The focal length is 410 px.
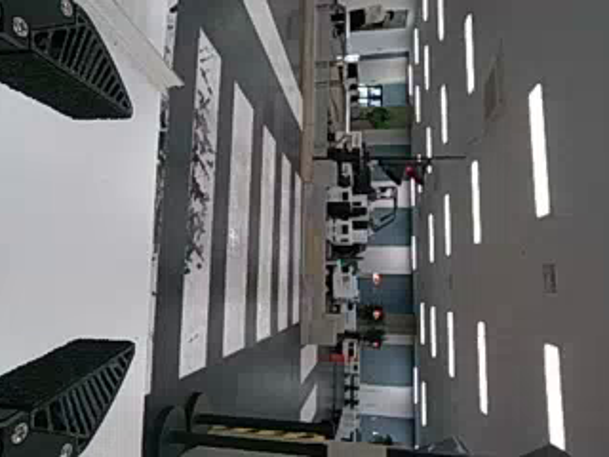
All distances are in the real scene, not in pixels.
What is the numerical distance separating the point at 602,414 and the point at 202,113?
11.367 ft

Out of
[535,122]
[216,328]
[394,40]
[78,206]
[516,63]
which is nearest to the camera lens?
[78,206]

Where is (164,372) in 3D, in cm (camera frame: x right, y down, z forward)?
(-77.6, 79.5, 224.2)

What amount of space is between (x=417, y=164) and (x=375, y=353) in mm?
9574

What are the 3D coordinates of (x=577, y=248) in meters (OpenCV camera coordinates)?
(2.135, 0.157, 3.341)

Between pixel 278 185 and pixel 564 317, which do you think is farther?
pixel 278 185

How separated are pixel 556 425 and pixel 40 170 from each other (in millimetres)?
4389

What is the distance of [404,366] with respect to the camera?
46.600ft

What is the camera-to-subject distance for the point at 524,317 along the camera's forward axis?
447.1 centimetres

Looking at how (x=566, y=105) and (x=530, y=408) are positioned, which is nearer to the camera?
(x=566, y=105)

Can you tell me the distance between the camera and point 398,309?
13.953 m

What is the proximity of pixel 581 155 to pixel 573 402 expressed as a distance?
6.392ft

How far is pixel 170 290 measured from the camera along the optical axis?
7.574ft

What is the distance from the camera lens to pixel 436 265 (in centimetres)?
985.5

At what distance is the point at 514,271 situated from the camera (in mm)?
4788

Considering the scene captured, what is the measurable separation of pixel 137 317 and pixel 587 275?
348.2 centimetres

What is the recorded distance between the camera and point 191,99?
8.457ft

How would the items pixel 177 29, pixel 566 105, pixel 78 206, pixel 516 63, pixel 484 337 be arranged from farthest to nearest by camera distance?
pixel 484 337
pixel 516 63
pixel 566 105
pixel 177 29
pixel 78 206

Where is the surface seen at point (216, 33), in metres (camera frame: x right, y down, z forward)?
(-0.657, -1.440, 2.999)

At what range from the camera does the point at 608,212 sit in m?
2.926

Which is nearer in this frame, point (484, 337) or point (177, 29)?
point (177, 29)

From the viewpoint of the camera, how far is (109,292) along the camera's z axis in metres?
0.576

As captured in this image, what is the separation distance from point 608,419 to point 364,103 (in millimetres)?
11594
